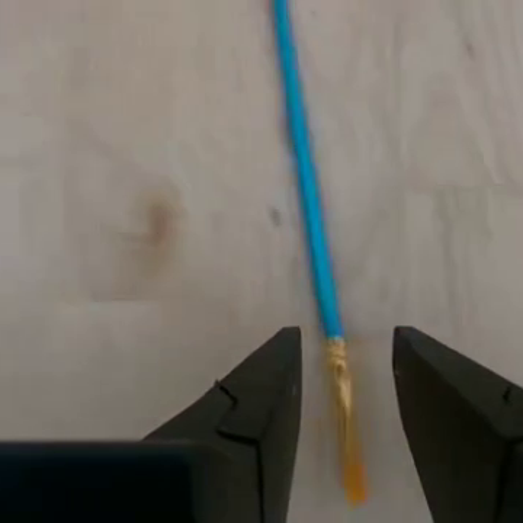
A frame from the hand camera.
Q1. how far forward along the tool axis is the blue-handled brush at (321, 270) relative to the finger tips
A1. around 2.4 centimeters

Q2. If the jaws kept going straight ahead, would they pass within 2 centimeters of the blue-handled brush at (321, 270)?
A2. yes

